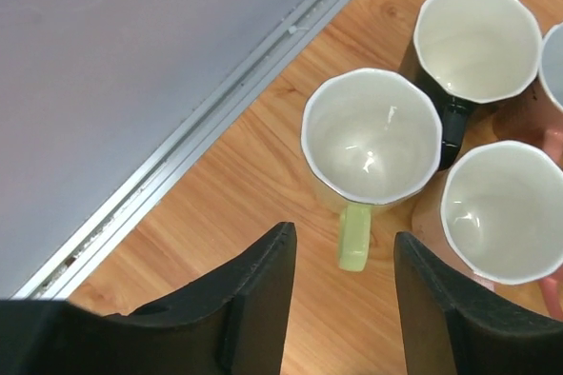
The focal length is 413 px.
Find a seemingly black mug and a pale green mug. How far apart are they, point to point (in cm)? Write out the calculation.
Seemingly black mug: at (478, 44), depth ≈ 27.4 cm
Pale green mug: at (372, 139), depth ≈ 25.9 cm
Difference across the image ≈ 9.7 cm
Depth difference = 27.4 − 25.9 = 1.5 cm
Total distance = √(difference across the image² + depth difference²) = √(9.7² + 1.5²) = 9.8 cm
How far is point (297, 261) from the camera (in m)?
0.33
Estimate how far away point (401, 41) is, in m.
0.38
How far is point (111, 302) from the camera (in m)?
0.31
